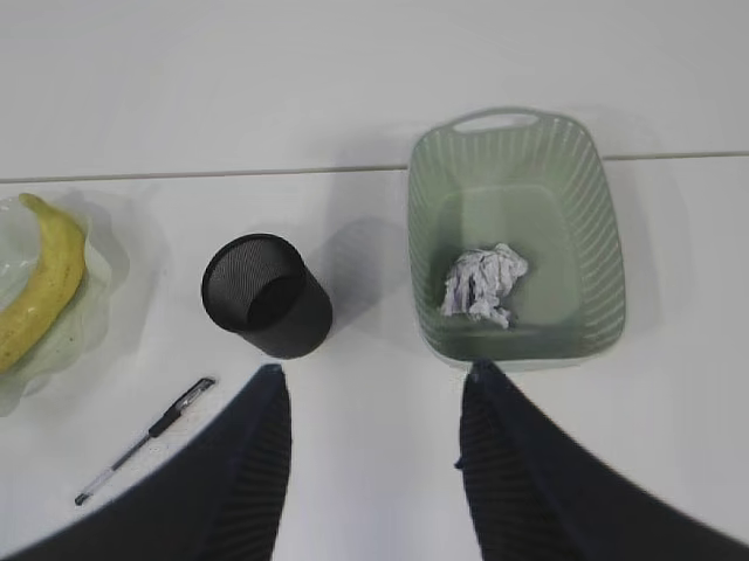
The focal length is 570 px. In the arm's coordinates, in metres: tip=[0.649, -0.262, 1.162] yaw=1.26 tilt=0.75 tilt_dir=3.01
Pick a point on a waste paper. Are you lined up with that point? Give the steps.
Waste paper: at (482, 283)
Spot straight below the gripper: (437, 422)
Offset right in the picture ≈ 0.043 m
Offset up in the picture ≈ 0.111 m
Picture right, in the arm's axes = (cos(yaw), sin(yaw)) = (cos(1.26), sin(1.26)) = (0.306, 0.952)
Picture up, in the arm's axes = (-sin(yaw), cos(yaw)) = (-0.952, 0.306)
Move = offset right × picture right + offset up × picture up = 0.043 × (0.306, 0.952) + 0.111 × (-0.952, 0.306) = (-0.093, 0.075) m
Target = tip + move = (0.649, -0.262) + (-0.093, 0.075) = (0.556, -0.187) m
Distance to move = √((-0.093)² + 0.075²) = 0.119 m
Lined up (within 0.02 m)? 0.119 ≥ 0.02, so no
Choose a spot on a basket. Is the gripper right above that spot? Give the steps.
Basket: at (609, 257)
Spot straight below the gripper: (437, 422)
Offset right in the picture ≈ 0.138 m
Offset up in the picture ≈ 0.120 m
Picture right, in the arm's axes = (cos(yaw), sin(yaw)) = (cos(1.26), sin(1.26)) = (0.306, 0.952)
Picture up, in the arm's axes = (-sin(yaw), cos(yaw)) = (-0.952, 0.306)
Move = offset right × picture right + offset up × picture up = 0.138 × (0.306, 0.952) + 0.120 × (-0.952, 0.306) = (-0.072, 0.168) m
Target = tip + move = (0.649, -0.262) + (-0.072, 0.168) = (0.577, -0.094) m
Distance to move = √((-0.072)² + 0.168²) = 0.183 m
Lined up (within 0.02 m)? 0.183 ≥ 0.02, so no
